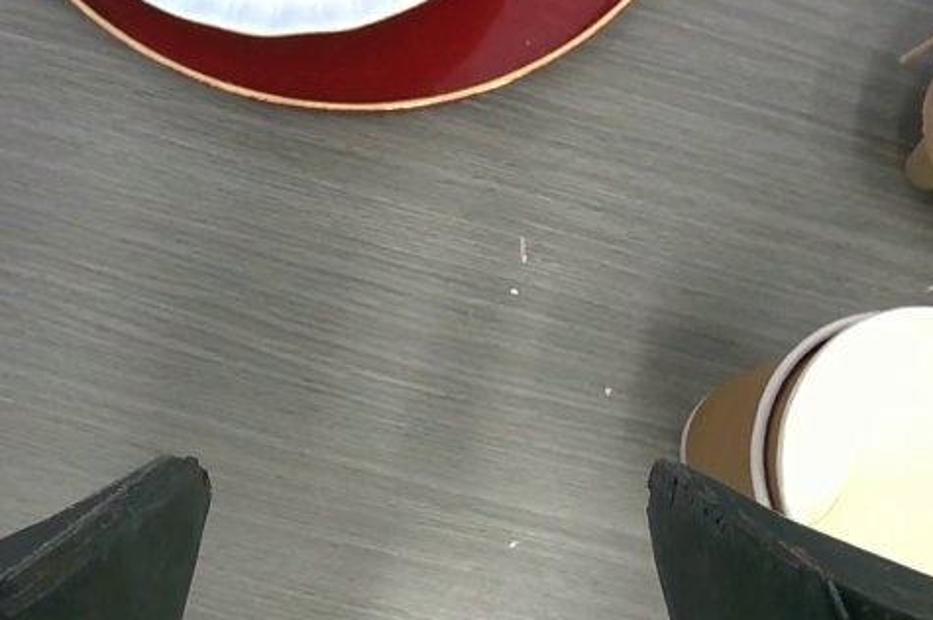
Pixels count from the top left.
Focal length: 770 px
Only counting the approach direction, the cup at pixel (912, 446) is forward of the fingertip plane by 2.7 inches.
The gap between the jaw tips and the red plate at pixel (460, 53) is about 8.6 inches.
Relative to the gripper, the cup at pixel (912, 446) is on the right.
